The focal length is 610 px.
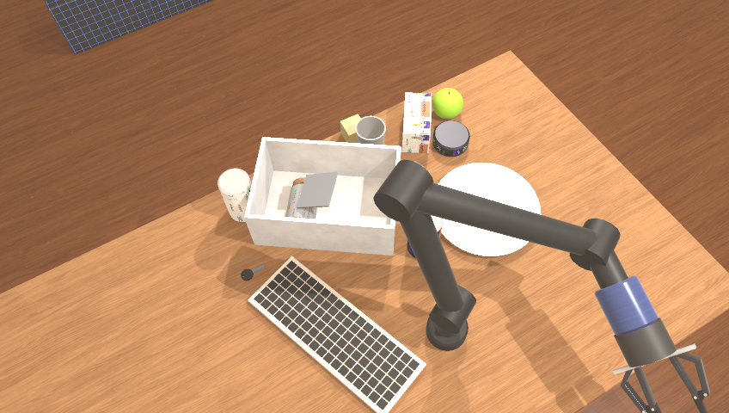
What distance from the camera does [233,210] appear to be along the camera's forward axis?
1.296 metres

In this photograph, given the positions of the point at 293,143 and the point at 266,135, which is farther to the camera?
the point at 266,135

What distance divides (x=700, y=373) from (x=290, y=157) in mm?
878

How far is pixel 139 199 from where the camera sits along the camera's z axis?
213.1 cm

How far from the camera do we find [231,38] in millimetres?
2517

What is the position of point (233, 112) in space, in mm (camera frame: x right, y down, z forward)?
(-500, -359, 2319)

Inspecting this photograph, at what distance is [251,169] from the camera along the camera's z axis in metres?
2.184

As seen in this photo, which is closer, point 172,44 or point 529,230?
point 529,230

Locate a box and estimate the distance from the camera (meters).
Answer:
[417,122], 1.382 meters

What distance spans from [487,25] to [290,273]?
1.682 m

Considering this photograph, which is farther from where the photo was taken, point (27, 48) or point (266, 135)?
point (27, 48)

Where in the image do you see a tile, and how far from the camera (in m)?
(317, 190), 1.269 m

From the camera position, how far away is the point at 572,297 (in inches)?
48.78

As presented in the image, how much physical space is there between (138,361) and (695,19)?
8.182 feet

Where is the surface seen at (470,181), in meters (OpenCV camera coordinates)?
(0.240, -0.055, 1.376)

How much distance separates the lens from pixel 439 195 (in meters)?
0.866

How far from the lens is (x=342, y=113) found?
2.307m

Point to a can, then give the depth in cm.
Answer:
[235,192], 123.9 cm

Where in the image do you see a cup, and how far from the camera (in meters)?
(370,130), 1.389 meters

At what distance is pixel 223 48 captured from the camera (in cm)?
248.9

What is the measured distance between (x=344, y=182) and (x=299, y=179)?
11.5 cm
